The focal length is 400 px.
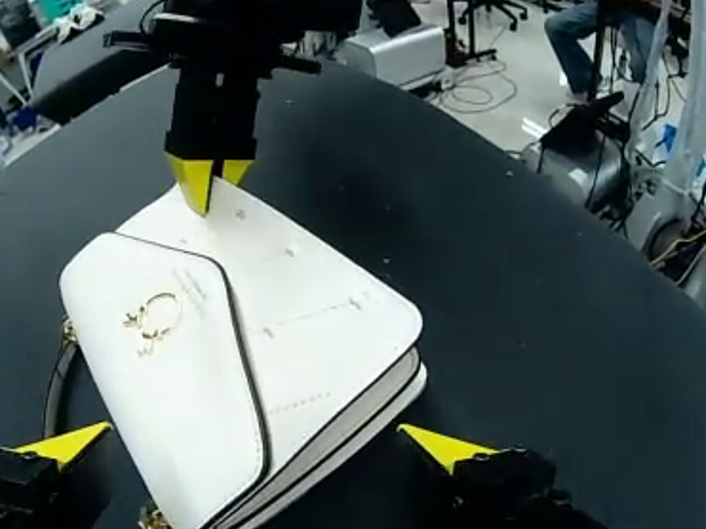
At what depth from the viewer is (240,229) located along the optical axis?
0.214 m

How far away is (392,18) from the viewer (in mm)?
1606

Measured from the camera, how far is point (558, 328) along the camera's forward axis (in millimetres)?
217

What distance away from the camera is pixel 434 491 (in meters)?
0.086

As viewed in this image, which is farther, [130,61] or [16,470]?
[130,61]

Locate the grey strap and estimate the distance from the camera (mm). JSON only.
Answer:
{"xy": [59, 392], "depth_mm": 214}

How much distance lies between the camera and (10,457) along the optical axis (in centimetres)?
5.6

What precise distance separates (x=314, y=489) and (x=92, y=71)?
1047 mm

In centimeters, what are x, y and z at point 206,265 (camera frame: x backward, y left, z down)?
(-19.7, 7.5, 0.0)

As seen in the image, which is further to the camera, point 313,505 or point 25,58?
point 25,58

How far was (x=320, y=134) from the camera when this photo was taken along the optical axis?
36.4cm

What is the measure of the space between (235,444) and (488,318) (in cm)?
15.5

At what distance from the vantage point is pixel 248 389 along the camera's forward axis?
153 mm

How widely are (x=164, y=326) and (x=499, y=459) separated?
0.531ft

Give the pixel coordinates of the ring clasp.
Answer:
[155, 314]

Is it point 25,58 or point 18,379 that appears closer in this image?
point 18,379

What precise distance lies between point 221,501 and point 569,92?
247.7 cm

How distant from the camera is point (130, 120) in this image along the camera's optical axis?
0.472 metres

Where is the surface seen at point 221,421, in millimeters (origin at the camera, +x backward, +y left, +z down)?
(-147, 51, 63)
